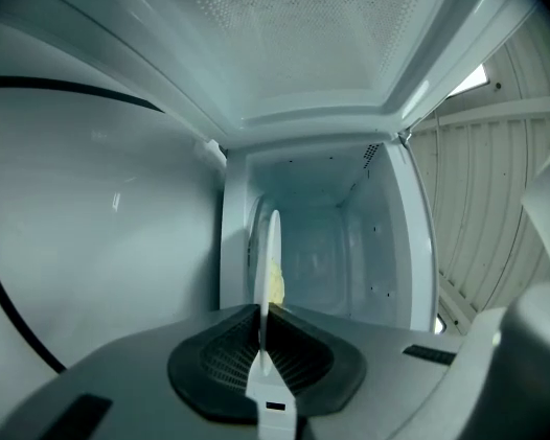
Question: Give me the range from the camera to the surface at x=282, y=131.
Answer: 172 mm

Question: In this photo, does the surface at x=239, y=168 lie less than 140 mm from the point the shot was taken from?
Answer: no

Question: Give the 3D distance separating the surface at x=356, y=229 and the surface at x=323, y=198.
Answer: 107 mm

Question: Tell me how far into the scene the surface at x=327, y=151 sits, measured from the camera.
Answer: 204 mm

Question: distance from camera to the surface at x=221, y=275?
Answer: 169 mm

